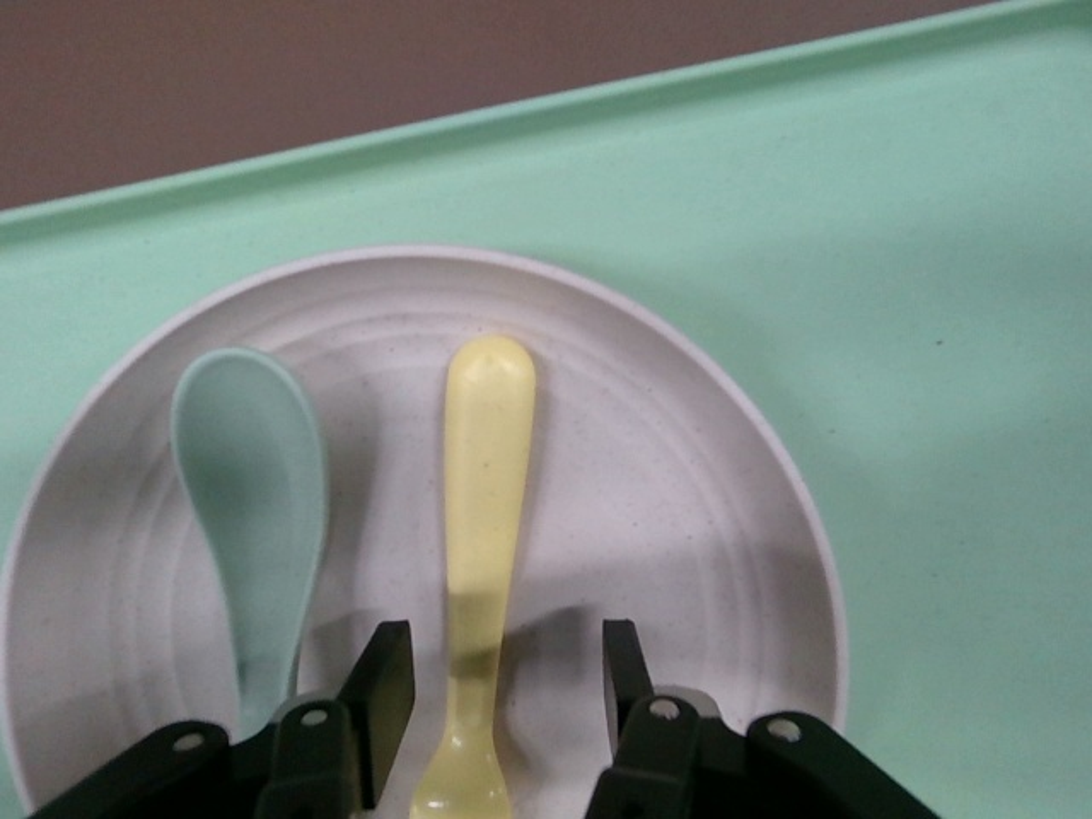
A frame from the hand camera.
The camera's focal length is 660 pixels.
Question: Do you know how wide the spoon at (248, 444) is?
Answer: Close to 29 mm.

Question: Quick question, how long is the spoon at (248, 444)?
Answer: Probably 77 mm.

Question: What's the distance between the spoon at (248, 444) and the tray at (855, 212)?
Answer: I'd say 162 mm.

